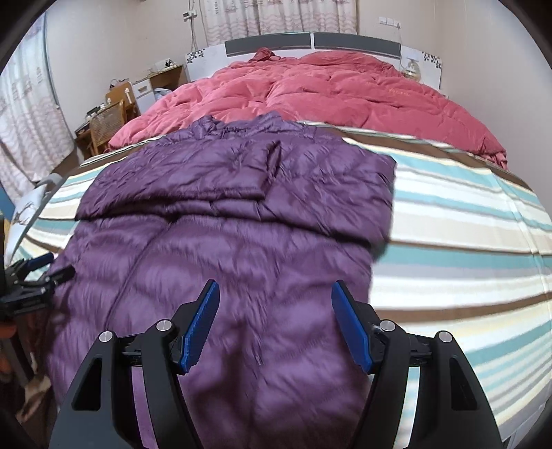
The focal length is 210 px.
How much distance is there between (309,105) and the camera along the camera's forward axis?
1.700ft

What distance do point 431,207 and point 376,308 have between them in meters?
0.173

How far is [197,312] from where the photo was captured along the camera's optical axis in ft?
0.275

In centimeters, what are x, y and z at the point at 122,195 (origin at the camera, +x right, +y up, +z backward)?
(-20.0, 4.7, -22.2)

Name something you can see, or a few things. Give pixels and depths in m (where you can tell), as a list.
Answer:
- headboard [359, 41]
- collar [221, 126]: 0.398 m
- folded-in sleeve [273, 159]: 0.257 m
- lamp [411, 67]

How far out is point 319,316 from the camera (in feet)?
0.475

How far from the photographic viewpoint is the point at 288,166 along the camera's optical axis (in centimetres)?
26.6

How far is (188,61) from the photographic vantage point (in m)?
1.749

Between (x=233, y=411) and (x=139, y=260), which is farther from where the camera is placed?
(x=139, y=260)

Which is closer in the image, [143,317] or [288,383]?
[288,383]

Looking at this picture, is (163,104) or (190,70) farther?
(190,70)

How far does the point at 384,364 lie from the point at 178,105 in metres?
1.014

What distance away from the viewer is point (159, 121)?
60.4 cm

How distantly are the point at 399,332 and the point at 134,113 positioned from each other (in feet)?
7.609

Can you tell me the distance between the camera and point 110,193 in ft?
0.790

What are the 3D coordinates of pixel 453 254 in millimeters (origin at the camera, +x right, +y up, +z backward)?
(206, -25, -184)

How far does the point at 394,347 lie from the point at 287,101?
0.643 m

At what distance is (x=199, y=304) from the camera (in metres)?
0.090
